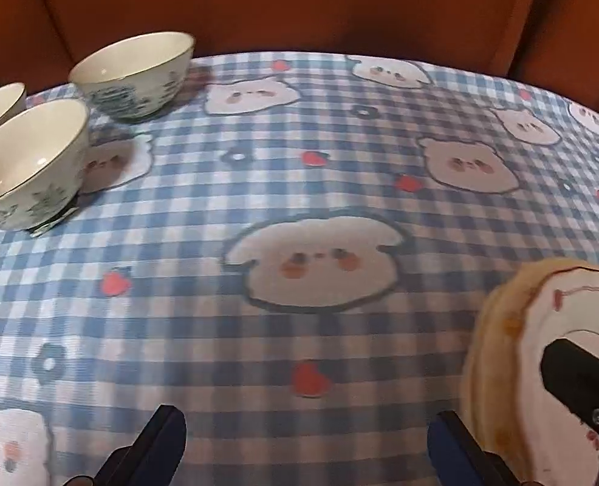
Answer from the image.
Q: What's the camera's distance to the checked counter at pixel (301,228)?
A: 26.0cm
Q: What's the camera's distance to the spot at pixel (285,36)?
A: 42.9cm
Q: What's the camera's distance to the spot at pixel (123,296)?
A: 22.0cm
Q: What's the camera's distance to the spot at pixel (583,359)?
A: 9.3cm
